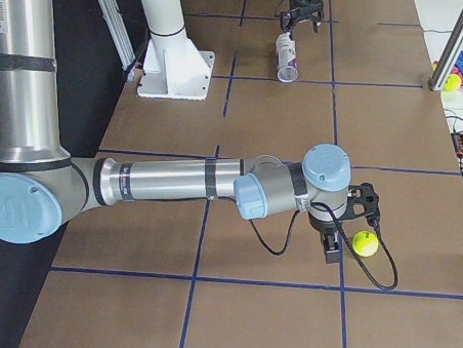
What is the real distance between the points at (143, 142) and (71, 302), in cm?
54.6
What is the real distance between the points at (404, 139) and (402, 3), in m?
0.846
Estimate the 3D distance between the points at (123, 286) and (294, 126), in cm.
74.5
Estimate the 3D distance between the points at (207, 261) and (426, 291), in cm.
59.4
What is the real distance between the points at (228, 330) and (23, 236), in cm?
54.8
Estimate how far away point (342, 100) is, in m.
1.408
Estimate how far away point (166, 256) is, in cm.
105.8
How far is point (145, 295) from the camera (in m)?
0.998
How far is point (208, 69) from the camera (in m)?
1.468
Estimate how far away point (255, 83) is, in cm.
145.9
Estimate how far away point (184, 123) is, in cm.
134.1
